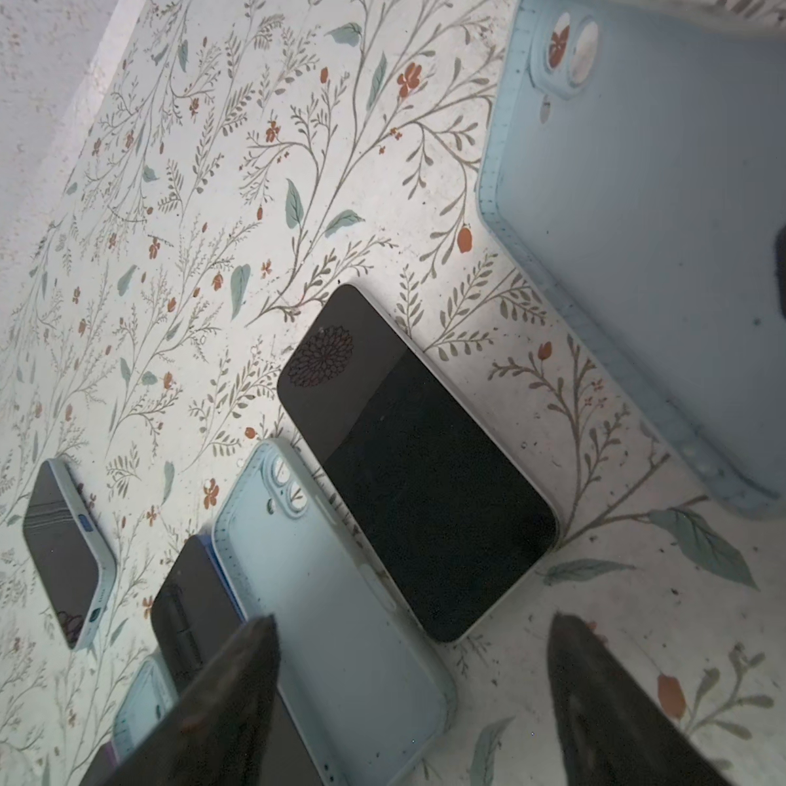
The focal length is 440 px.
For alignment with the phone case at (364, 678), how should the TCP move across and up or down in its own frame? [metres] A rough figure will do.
0.02 metres left; 0.10 metres down
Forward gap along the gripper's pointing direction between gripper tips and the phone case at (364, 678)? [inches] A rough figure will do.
2 inches
